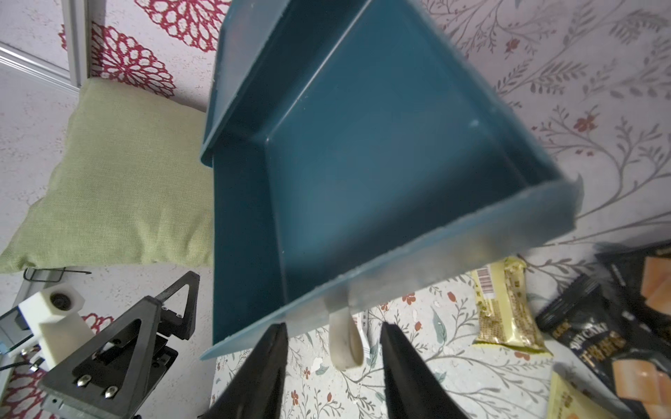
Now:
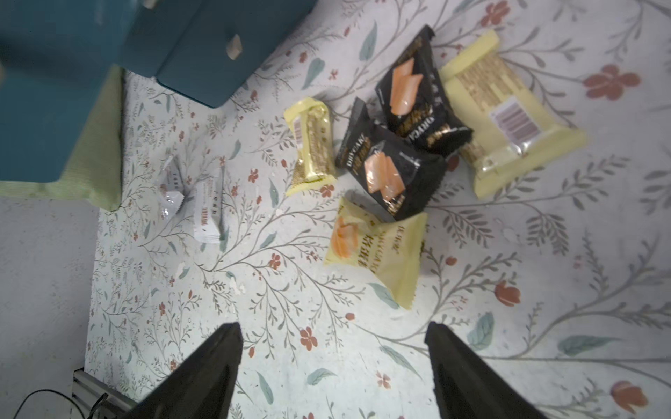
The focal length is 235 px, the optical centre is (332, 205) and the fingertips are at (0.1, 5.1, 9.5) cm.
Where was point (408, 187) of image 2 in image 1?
out of view
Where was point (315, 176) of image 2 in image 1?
[518, 342]
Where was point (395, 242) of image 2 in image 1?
out of view
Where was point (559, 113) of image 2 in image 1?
out of view
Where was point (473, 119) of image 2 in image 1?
out of view
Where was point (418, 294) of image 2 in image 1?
out of view
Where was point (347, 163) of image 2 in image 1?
[572, 343]
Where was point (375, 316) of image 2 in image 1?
out of view
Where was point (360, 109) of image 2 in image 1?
[589, 288]
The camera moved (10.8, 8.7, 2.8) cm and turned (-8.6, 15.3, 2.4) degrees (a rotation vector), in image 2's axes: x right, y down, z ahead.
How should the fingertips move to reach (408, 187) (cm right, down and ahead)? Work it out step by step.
Match in image 1: out of view, so can't triangulate
Estimated depth ≈ 15.4 cm
Right of the camera = (x - centre x) · depth / focal length = (408 - 332) · 15.4 / 235 = 5.0 cm
Down from the camera = (y - centre y) · depth / focal length = (187 - 205) · 15.4 / 235 = -1.2 cm
From the fingertips = (right, down, depth) - fingertips = (5.0, -1.2, 15.4) - (0.1, 5.1, 9.5) = (4.9, -6.3, 5.9) cm
Would the fingertips close on that exact spot? no
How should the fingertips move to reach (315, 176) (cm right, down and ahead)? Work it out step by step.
Match in image 1: (518, 342)
Lens distortion: small
With the camera's turn undone = (518, 342) rotated by (8.6, -15.3, -2.4) degrees = (428, 278)
Shift in x = 428 - 315 = 113 px
Pixels from centre = 428 - 332 = 96 px
Depth = (focal length · move right - pixels from centre · move ahead) / shift = (235 · 10.8 - 96 · 2.8) / 113 = (2538 - 268.8) / 113 = 2269.2 / 113 = 20.1 cm
Right of the camera ≈ -1.5 cm
Down from the camera ≈ -2.3 cm
From the fingertips = (right, down, depth) - fingertips = (-1.5, -2.3, 20.1) - (0.1, 5.1, 9.5) = (-1.6, -7.4, 10.6) cm
Would the fingertips close on that exact spot? no
